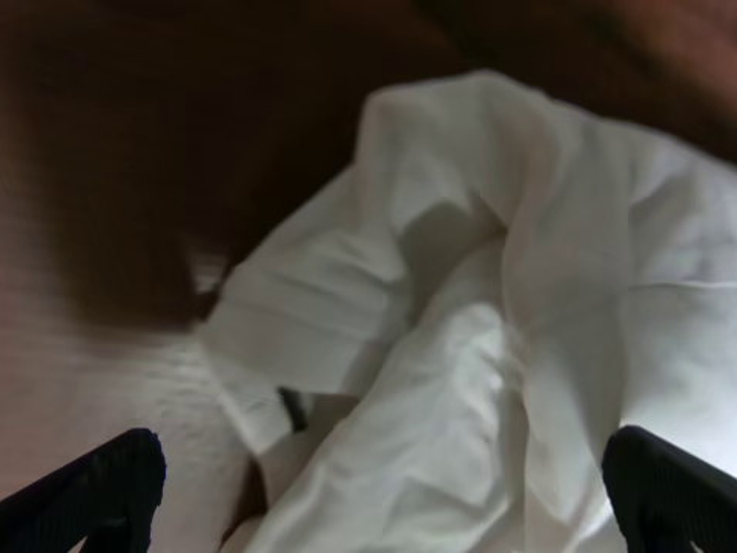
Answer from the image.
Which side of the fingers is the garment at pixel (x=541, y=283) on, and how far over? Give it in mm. 30 mm to the right.
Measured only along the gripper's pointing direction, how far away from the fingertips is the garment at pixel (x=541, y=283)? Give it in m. 0.014 m.
